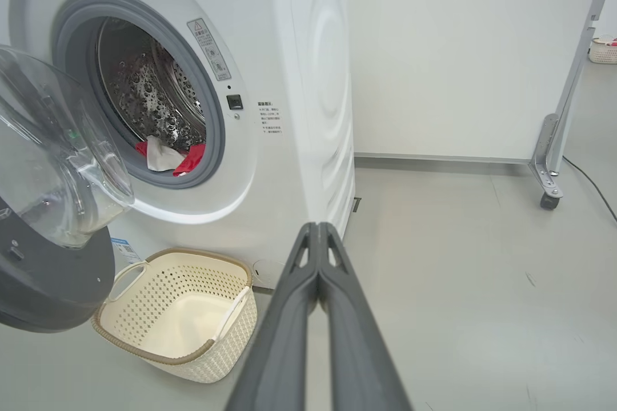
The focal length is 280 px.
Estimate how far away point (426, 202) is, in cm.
92.7
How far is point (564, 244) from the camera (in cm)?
71.1
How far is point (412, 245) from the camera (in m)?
0.78
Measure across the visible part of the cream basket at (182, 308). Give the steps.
Actual size ≈ 25.0 cm
Edges: (152, 364), (212, 253)
Size in the image = √((212 - 152)² + (364 - 253)²) = 126 px
